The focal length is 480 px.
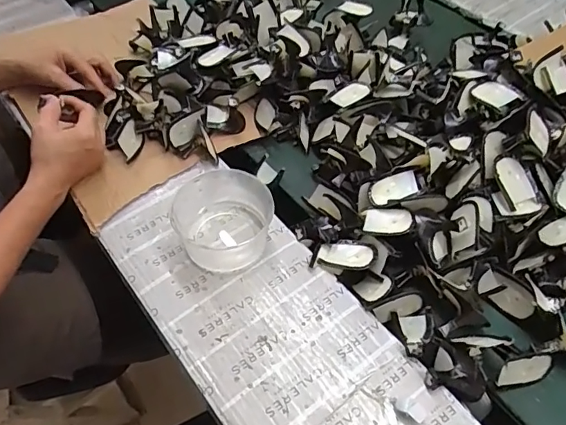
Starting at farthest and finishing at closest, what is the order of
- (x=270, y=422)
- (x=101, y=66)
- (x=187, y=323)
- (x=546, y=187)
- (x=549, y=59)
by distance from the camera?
(x=101, y=66) > (x=549, y=59) > (x=546, y=187) > (x=187, y=323) > (x=270, y=422)

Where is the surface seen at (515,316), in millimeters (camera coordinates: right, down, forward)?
(268, 120, 557)

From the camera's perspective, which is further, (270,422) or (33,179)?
(33,179)

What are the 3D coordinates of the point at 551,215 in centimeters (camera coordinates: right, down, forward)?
(32.9, 0.4, 59.2)

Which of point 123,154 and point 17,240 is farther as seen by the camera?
point 123,154

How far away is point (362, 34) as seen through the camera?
0.86 meters

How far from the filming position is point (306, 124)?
0.74 metres

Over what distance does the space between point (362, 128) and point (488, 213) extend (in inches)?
7.78

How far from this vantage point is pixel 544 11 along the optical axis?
0.95m

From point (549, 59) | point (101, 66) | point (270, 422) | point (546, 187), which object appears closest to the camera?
point (270, 422)

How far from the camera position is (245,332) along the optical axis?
52.9 centimetres

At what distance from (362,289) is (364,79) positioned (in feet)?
1.14

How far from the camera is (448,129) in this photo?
2.123ft

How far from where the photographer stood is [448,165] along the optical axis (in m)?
0.60

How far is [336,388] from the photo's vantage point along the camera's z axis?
0.49m

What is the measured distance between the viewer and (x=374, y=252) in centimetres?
57.8

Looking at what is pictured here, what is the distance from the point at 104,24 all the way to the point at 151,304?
0.65 metres

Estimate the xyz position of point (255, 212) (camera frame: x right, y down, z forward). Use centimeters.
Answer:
(-3.6, 0.0, 63.7)

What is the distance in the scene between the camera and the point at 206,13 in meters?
0.90

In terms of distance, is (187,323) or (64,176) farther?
(64,176)

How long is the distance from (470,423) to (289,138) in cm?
45.0

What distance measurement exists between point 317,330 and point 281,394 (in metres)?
0.08

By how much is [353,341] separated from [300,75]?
1.423 ft
